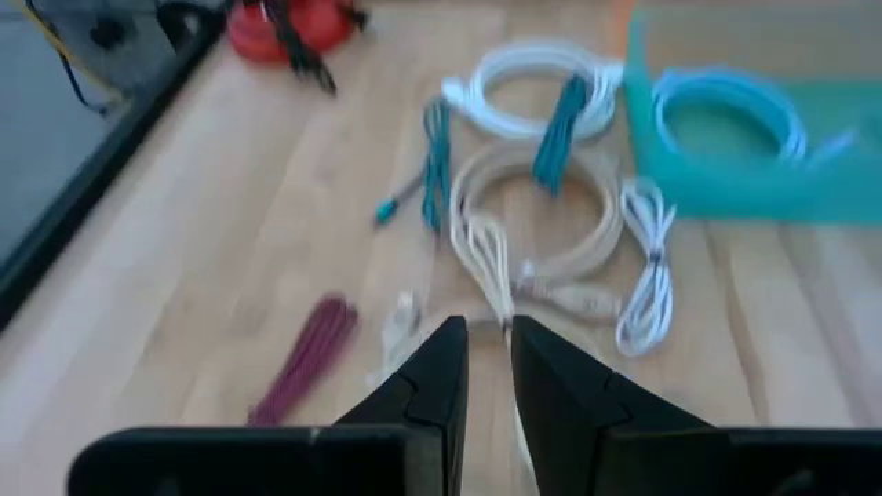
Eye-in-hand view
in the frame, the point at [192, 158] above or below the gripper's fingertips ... above
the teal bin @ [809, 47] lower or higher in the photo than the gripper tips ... higher
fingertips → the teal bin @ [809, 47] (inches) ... 17.3
